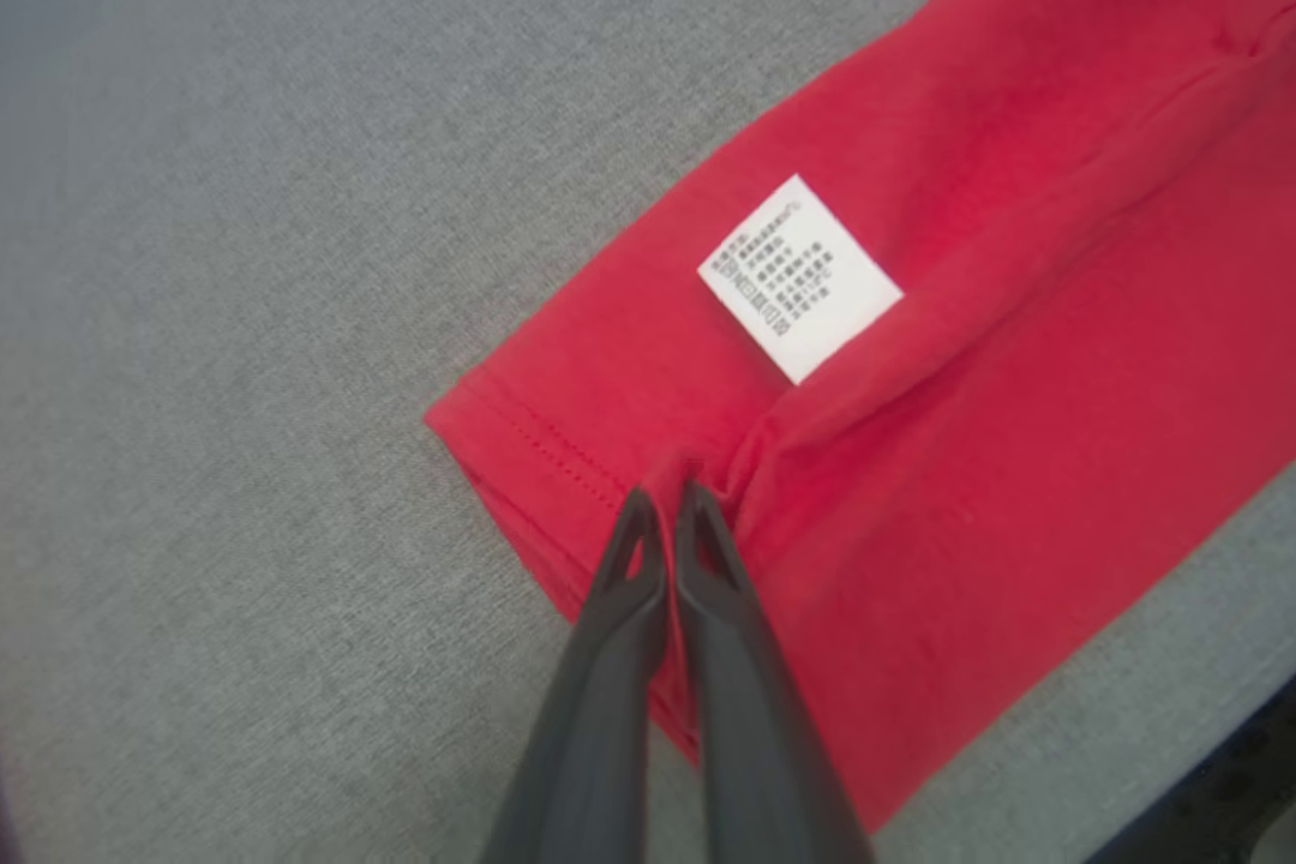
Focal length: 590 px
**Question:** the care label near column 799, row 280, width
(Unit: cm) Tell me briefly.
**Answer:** The care label near column 799, row 280: about 2.7cm.

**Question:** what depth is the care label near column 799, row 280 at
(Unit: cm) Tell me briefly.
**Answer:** Roughly 11.4cm from the viewpoint.

